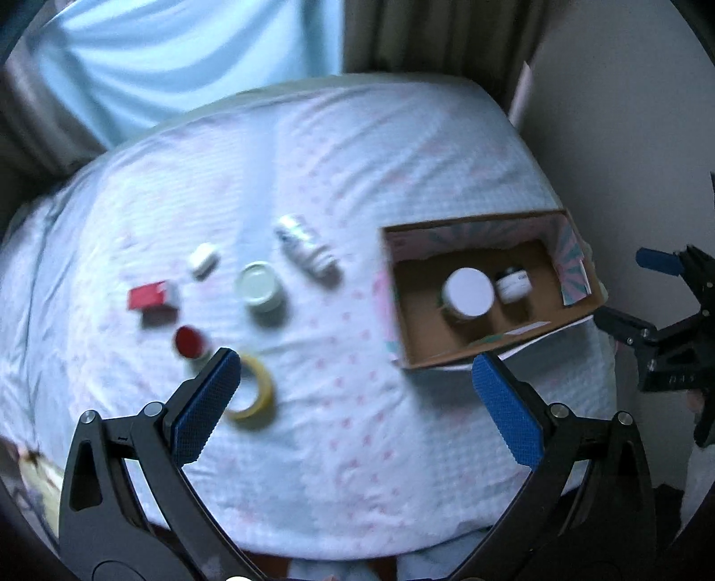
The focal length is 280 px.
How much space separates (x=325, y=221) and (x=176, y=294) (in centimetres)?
29.1

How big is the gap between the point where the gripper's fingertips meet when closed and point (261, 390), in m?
0.261

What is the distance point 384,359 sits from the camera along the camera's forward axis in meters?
0.371

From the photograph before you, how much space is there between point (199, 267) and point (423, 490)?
49.0 centimetres

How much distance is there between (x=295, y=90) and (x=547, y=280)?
70.3 centimetres

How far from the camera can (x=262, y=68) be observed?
2.334ft

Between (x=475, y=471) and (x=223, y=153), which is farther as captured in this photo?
(x=223, y=153)

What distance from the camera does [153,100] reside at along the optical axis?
25.81 inches

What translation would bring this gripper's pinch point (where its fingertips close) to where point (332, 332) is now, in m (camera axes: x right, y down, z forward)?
(-0.037, 0.047, 0.256)

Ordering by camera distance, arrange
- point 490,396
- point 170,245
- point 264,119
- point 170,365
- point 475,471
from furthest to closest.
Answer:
point 264,119, point 170,245, point 170,365, point 475,471, point 490,396

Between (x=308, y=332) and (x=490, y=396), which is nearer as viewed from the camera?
(x=490, y=396)

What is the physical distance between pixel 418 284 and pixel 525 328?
6.59 inches

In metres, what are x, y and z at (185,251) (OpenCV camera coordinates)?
(-0.317, -0.043, 0.434)

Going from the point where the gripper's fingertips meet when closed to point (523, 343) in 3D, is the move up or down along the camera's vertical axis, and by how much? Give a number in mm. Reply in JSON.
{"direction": "down", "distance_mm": 47}

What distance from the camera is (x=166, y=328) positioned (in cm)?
38.5

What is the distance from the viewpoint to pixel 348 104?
0.553 meters

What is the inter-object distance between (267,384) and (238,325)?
10.9 centimetres

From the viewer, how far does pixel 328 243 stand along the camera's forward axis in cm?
43.3

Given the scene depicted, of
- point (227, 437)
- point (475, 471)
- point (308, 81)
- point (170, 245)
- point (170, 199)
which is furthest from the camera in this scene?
point (308, 81)

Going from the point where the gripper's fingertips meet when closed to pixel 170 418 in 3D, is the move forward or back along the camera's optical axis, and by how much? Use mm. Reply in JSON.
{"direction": "back", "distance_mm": 70}

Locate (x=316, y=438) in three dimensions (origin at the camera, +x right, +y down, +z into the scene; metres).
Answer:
(-0.058, 0.224, 0.330)

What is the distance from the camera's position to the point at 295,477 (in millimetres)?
304

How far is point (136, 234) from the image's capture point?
0.449 metres

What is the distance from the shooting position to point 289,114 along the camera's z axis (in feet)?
1.788

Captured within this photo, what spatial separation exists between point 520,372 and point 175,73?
1248mm

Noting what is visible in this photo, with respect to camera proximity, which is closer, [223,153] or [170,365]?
[170,365]

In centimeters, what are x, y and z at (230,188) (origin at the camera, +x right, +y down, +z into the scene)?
(-24.9, -16.9, 47.8)
